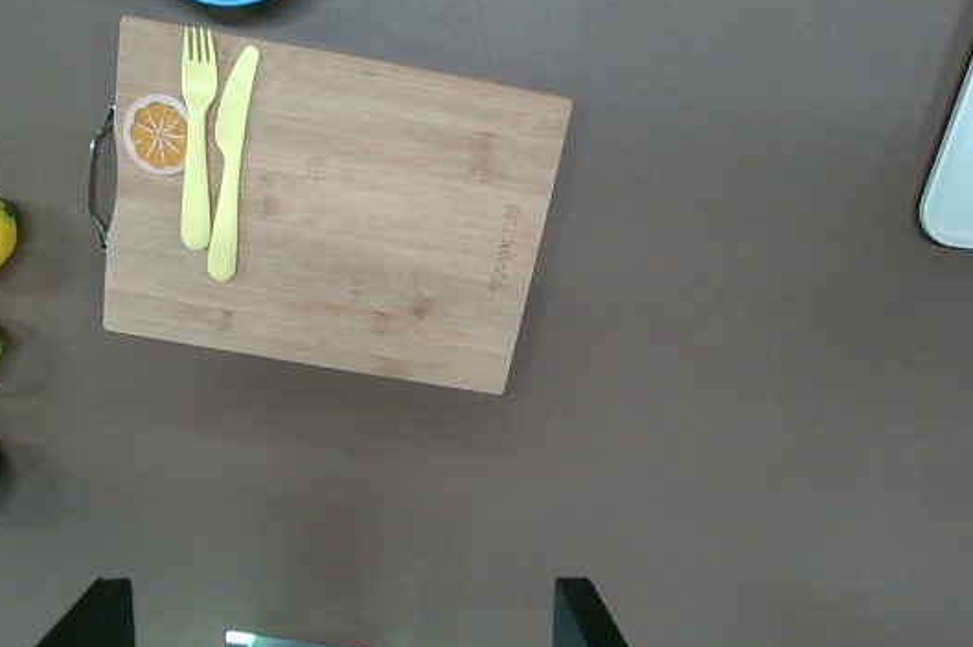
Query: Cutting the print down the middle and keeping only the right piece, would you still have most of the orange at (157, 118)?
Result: No
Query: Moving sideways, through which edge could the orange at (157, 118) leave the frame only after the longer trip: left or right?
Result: Right
